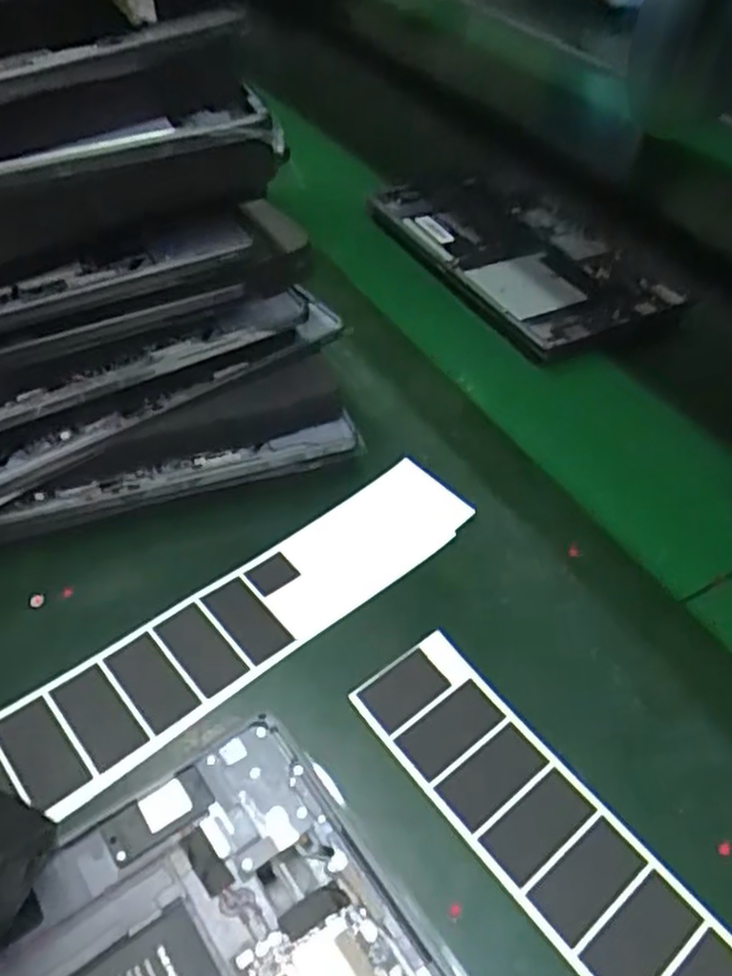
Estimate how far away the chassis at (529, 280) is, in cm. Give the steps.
Opposite edges: (370, 200), (687, 305)
Physical size ≈ 29.0 cm
Apparent size = √((687 - 370)² + (305 - 200)²) = 334 px
Focal length ≈ 750 px
Distance from the camera = focal length · physical size / apparent size = 750 · 29.0 / 334 = 65.1 cm
